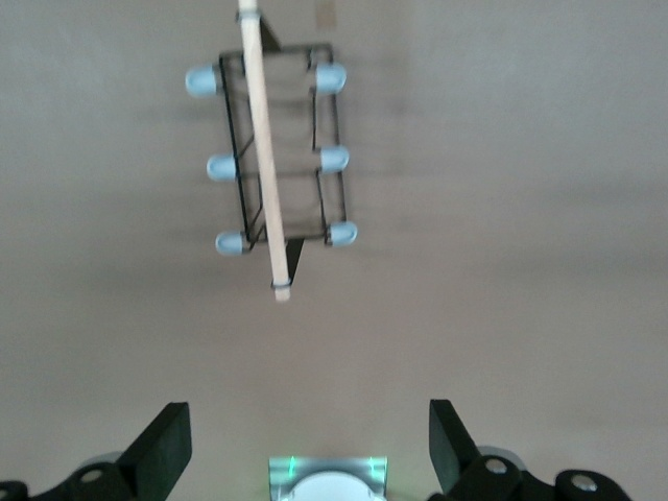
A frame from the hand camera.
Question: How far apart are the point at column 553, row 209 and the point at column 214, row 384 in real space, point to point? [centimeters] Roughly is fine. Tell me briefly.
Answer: Looks like 54 centimetres.

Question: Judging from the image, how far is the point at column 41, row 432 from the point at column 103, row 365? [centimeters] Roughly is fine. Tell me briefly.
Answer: It's about 17 centimetres.

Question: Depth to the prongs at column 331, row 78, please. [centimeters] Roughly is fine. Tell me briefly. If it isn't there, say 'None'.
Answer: About 34 centimetres.

